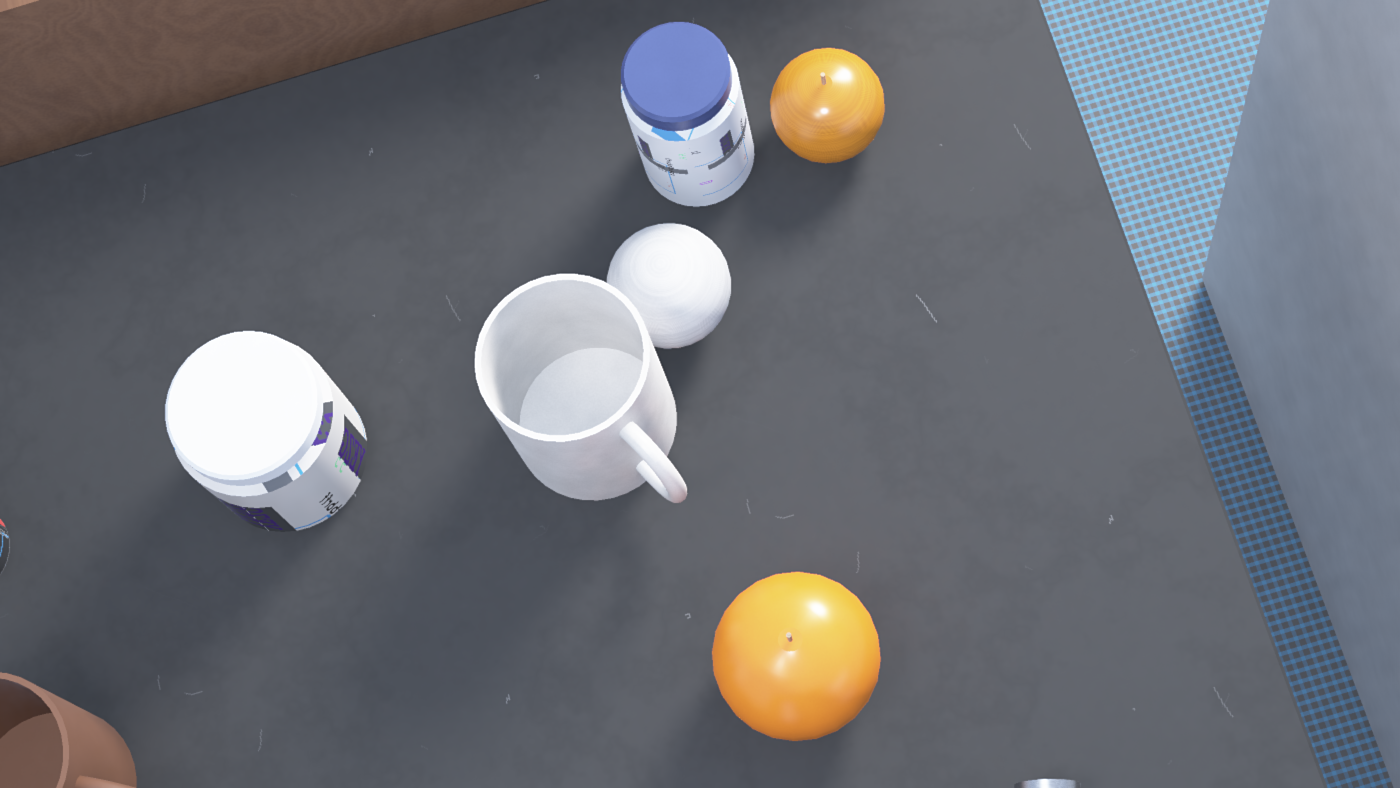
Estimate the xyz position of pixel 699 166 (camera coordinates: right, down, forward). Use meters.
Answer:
(0.000, -0.121, 1.255)

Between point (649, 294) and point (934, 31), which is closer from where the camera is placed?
point (649, 294)

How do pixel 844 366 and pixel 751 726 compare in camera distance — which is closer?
pixel 751 726

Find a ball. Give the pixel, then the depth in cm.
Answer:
[673, 282], 122.9 cm

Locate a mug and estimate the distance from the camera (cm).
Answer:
(577, 382), 128.3 cm

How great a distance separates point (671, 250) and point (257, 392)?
0.225 metres

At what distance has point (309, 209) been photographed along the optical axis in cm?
133.8

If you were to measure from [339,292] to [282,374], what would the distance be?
4.97 inches

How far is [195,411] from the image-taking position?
1.202 m

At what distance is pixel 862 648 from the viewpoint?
115.9 cm

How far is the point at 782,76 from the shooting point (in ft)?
4.194

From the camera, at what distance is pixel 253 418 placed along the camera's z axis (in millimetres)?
1198

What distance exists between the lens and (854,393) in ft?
4.157

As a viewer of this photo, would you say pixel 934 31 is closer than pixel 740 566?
No

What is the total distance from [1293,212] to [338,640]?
85.5 cm

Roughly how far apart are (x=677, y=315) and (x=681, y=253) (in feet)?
0.106

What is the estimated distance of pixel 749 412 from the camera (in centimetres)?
127.0

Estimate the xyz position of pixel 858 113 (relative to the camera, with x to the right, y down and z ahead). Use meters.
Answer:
(0.085, -0.150, 1.264)

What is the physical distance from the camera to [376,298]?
1316mm
